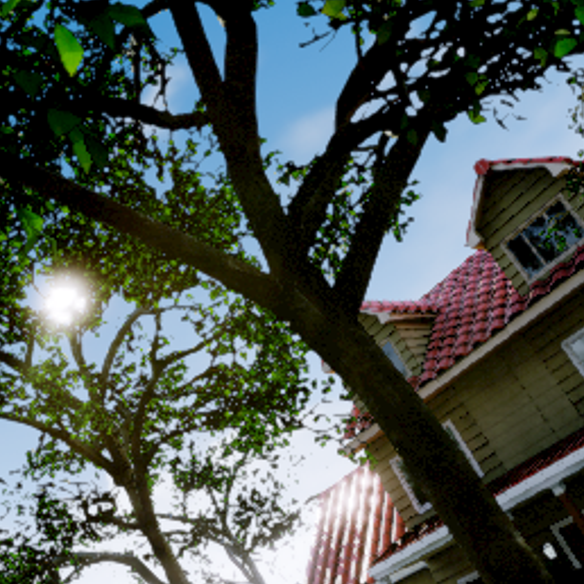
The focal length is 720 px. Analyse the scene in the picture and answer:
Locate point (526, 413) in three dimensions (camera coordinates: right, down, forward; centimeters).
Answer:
(476, 256, 1556)

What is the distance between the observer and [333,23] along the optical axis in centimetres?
527

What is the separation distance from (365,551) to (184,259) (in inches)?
588

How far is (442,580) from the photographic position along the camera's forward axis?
1674 cm

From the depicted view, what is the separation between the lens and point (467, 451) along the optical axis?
16.4 m

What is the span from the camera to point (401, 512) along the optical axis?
17.5 metres

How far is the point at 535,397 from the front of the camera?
50.7 feet

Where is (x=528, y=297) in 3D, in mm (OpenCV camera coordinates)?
(4724, 164, 15420)

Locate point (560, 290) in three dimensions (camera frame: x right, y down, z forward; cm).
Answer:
(508, 3, 1467)

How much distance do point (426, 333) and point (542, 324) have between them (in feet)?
11.6

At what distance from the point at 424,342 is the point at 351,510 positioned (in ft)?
21.2

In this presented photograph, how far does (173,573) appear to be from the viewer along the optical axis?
20.2m

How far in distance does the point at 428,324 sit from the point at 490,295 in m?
2.01

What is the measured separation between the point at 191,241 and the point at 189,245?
0.21 feet

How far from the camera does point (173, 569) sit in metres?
20.2

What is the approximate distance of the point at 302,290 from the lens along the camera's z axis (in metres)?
7.93

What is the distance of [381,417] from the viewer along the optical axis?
719 centimetres
